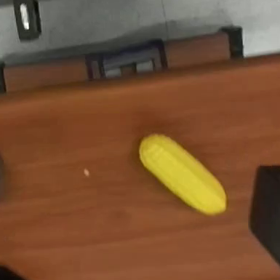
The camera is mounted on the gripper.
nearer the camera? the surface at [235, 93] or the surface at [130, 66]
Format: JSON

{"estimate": "surface at [235, 93]"}

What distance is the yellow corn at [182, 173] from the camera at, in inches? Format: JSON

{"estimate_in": 17.6}

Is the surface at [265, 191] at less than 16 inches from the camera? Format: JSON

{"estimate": true}

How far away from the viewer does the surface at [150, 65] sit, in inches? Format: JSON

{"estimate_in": 43.6}

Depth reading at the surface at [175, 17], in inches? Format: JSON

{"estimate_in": 47.4}

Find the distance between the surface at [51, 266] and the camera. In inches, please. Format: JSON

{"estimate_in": 19.1}

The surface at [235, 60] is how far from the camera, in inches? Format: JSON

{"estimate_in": 18.6}

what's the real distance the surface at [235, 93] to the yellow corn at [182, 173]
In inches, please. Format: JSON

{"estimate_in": 3.2}

